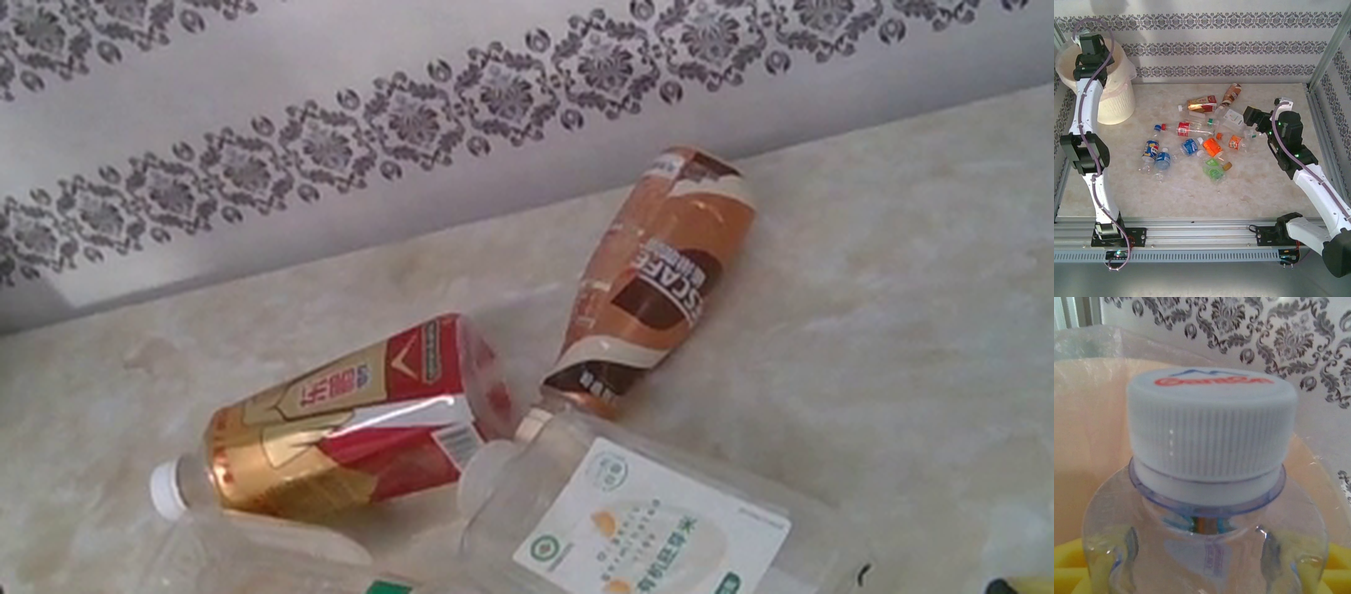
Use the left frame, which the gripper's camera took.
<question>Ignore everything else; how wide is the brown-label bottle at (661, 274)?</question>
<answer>57 millimeters</answer>
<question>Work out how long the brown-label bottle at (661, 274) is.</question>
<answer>129 millimeters</answer>
